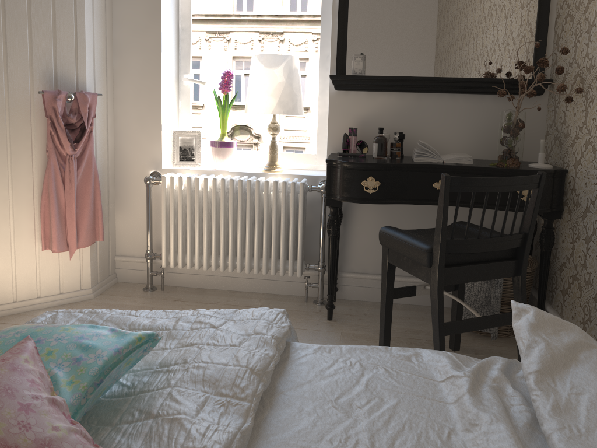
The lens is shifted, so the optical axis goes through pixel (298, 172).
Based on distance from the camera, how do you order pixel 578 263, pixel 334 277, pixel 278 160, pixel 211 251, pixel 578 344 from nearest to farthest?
pixel 578 344, pixel 578 263, pixel 334 277, pixel 211 251, pixel 278 160

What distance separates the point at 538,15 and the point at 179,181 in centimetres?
204

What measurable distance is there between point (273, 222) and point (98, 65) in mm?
1271

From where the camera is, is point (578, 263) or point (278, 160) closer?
point (578, 263)

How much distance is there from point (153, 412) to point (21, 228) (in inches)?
79.1

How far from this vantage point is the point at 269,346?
1135mm

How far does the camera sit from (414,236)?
196 centimetres

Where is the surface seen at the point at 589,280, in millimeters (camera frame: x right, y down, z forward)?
(1168, 436, 2063)

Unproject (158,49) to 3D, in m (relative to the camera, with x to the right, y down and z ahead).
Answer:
(-0.78, -0.69, 2.89)

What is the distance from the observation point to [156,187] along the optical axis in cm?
299

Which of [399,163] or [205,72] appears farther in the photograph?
[205,72]

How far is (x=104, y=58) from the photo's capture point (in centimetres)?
283

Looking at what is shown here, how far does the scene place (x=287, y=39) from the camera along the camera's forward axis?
3.03 meters

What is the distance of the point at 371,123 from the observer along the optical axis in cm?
278

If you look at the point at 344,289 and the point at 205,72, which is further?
the point at 205,72

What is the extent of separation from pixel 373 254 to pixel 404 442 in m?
1.96

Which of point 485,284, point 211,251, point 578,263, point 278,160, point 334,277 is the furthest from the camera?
point 278,160

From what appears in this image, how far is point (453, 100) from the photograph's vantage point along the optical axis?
8.87 ft

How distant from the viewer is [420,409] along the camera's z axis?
102cm

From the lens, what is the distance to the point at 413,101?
2732mm

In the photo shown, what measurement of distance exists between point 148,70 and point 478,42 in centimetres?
180

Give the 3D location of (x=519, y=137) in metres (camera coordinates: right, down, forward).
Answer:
(1.04, -0.16, 2.43)

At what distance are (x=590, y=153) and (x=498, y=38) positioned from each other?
82cm
